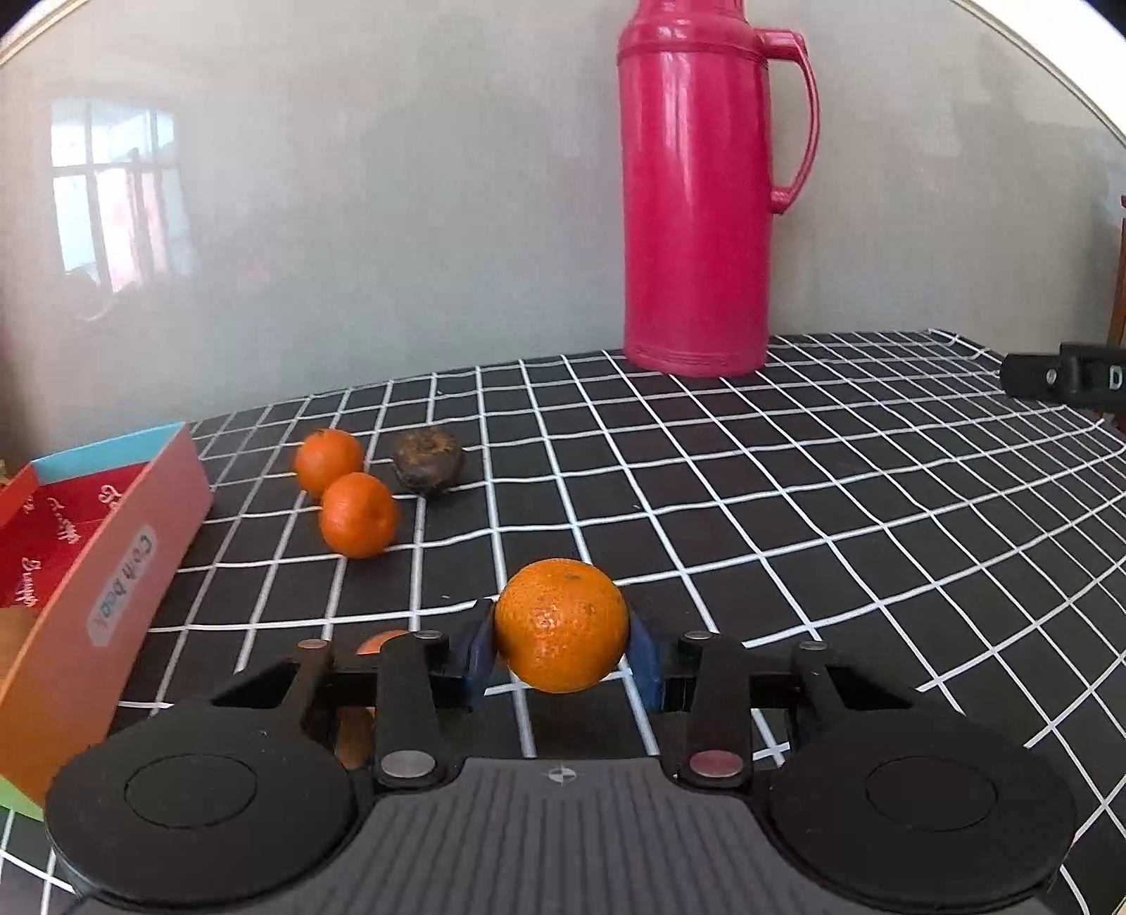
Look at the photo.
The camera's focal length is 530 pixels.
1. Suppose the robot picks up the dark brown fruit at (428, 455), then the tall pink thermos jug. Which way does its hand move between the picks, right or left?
right
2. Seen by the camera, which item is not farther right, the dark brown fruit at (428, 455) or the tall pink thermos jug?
the dark brown fruit
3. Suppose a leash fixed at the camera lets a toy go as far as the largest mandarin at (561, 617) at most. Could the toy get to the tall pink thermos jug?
no
